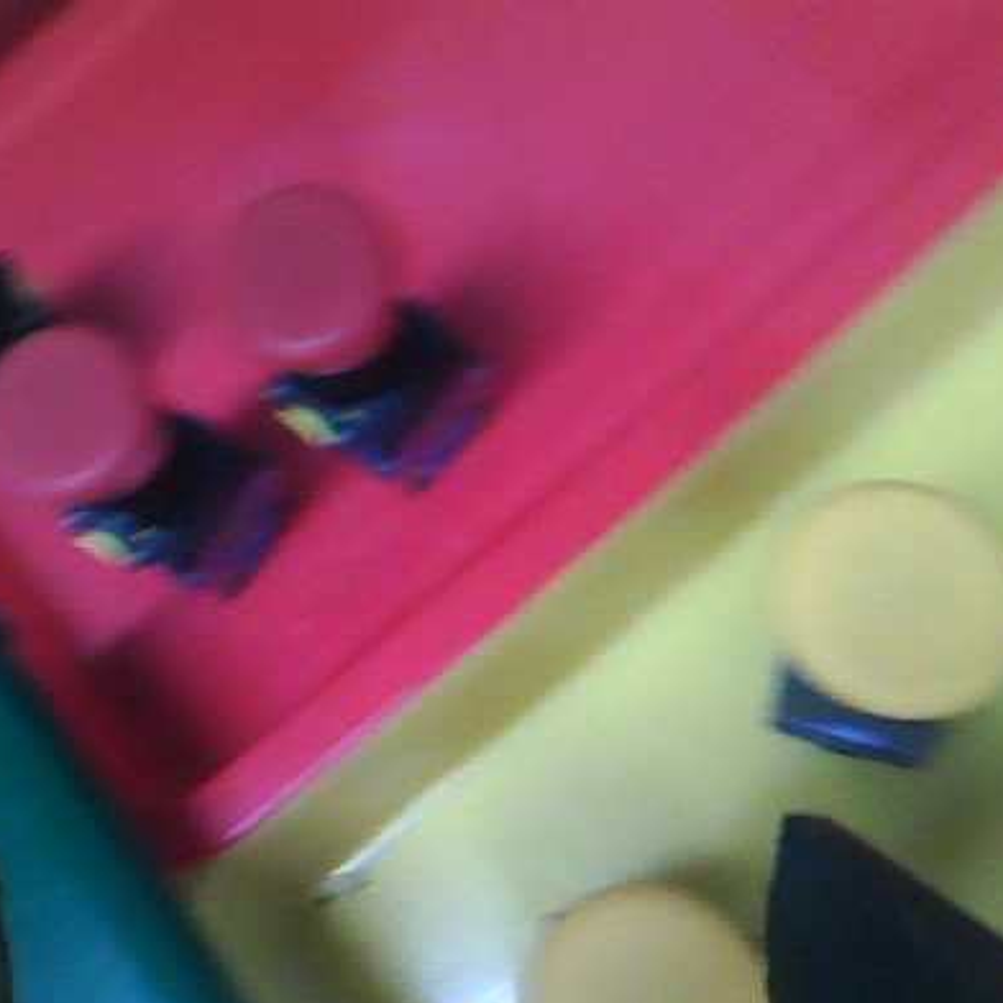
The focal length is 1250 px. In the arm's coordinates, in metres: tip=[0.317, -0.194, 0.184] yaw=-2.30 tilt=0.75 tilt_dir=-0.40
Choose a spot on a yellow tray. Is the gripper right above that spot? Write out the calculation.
Yellow tray: pixel (594, 753)
Spot straight below the gripper: (573, 966)
Offset right in the picture: about 0.000 m
Offset up in the picture: about 0.045 m
Picture right, in the arm's axes = (cos(yaw), sin(yaw)) = (cos(-2.30), sin(-2.30)) = (-0.666, -0.746)
Picture up, in the arm's axes = (-sin(yaw), cos(yaw)) = (0.746, -0.666)
Move = offset right * picture right + offset up * picture up = 0.000 * (-0.666, -0.746) + 0.045 * (0.746, -0.666) = (0.034, -0.030) m
Goal = tip + move = (0.317, -0.194) + (0.034, -0.030) = (0.351, -0.224) m
Distance to move = sqrt(0.034^2 + (-0.030)^2) = 0.045 m
Lined up (within 0.02 m)? 0.045 >= 0.02, so no
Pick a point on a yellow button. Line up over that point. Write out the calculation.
Yellow button: pixel (901, 612)
Spot straight below the gripper: (573, 966)
Offset right in the picture: about 0.057 m
Offset up in the picture: about 0.050 m
Picture right, in the arm's axes = (cos(yaw), sin(yaw)) = (cos(-2.30), sin(-2.30)) = (-0.666, -0.746)
Picture up, in the arm's axes = (-sin(yaw), cos(yaw)) = (0.746, -0.666)
Move = offset right * picture right + offset up * picture up = 0.057 * (-0.666, -0.746) + 0.050 * (0.746, -0.666) = (-0.001, -0.076) m
Goal = tip + move = (0.317, -0.194) + (-0.001, -0.076) = (0.316, -0.270) m
Distance to move = sqrt((-0.001)^2 + (-0.076)^2) = 0.076 m
Lined up before the move (within 0.02 m)? 0.076 >= 0.02, so no
